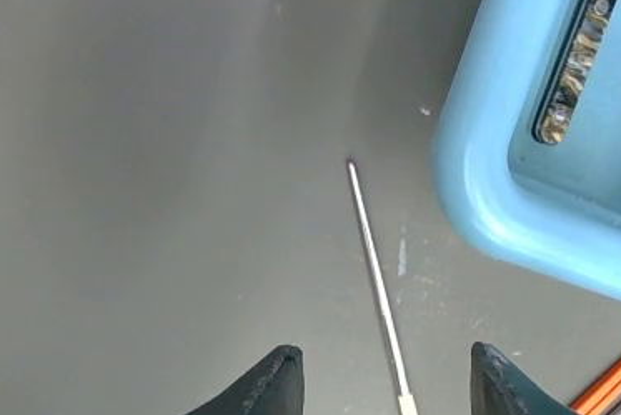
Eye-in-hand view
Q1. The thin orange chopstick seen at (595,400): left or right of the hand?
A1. right

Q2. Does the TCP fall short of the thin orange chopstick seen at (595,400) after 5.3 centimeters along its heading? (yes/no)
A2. yes

